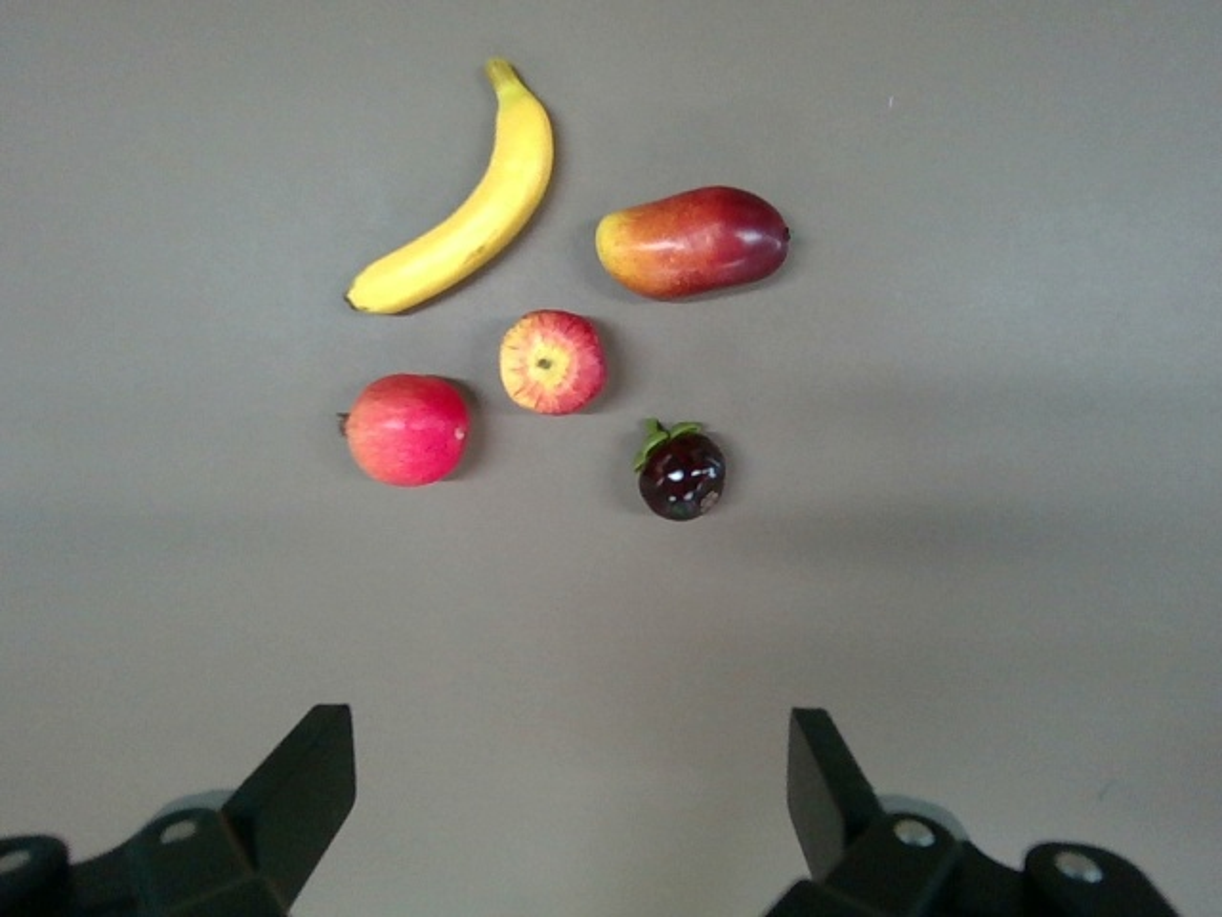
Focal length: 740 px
If this photo were rotated a quarter turn clockwise, would the banana end up below or above the dark fruit at pixel (682,474)?
1) below
2) above
Answer: 2)
If this photo were mirrored left-to-right, would the dark fruit at pixel (682,474) then appear to the left of the banana?
1) yes
2) no
Answer: 1)
Suppose the image is rotated 180 degrees. Which of the banana or the dark fruit at pixel (682,474) would end up nearer the top edge?
1) the dark fruit
2) the banana
Answer: 1)
